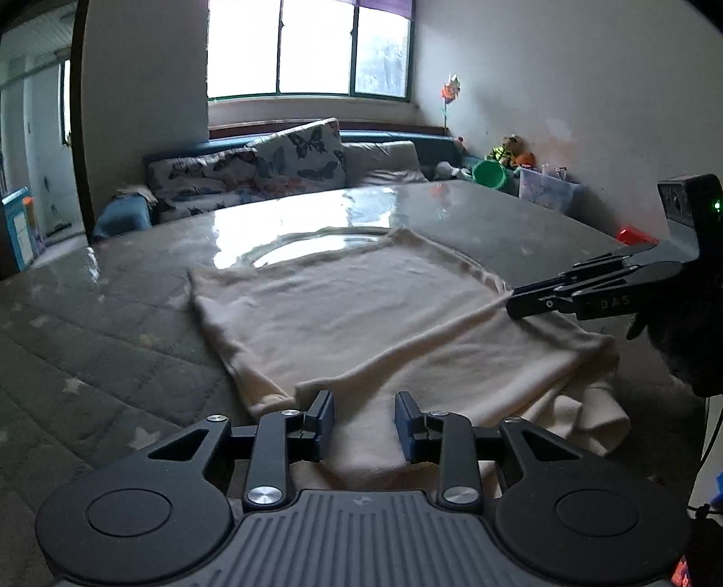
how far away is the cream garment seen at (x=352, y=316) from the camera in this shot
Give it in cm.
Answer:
28 cm
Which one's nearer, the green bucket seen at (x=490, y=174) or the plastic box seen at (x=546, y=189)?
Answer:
The plastic box
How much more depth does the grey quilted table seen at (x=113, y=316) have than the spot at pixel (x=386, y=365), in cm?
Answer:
6 cm
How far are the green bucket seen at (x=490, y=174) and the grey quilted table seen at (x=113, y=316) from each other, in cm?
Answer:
238 cm
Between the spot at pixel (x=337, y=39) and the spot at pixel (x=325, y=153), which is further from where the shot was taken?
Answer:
The spot at pixel (x=337, y=39)
